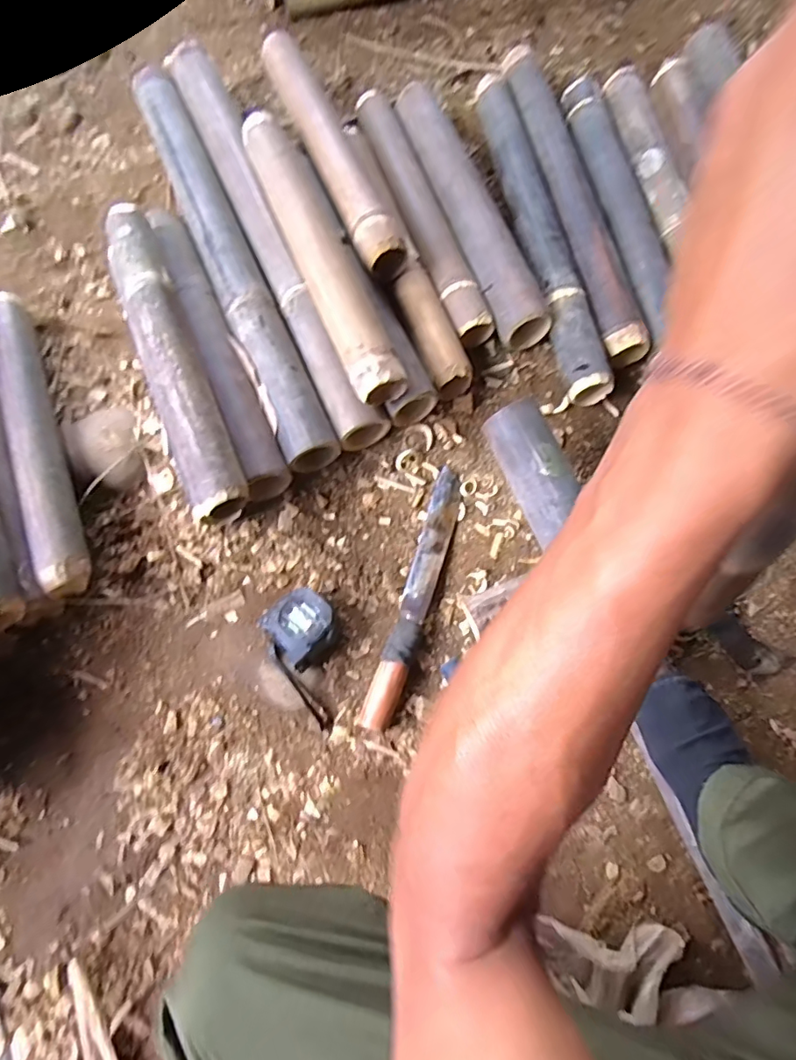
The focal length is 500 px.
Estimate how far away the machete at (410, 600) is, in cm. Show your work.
Opposite edges: (455, 473), (370, 733)
Physical size ≈ 35.1 cm
Size in pixels = √((455 − 370)² + (733 − 473)²) = 274 px
Depth = focal length × physical size ÷ size in pixels = 500 × 35.1 ÷ 274 = 64.1 cm
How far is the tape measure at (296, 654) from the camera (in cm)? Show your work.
Opposite edges: (305, 587), (298, 710)
Physical size ≈ 15.0 cm
Size in pixels = √((305 − 298)² + (710 − 587)²) = 123 px
Depth = focal length × physical size ÷ size in pixels = 500 × 15.0 ÷ 123 = 61.0 cm
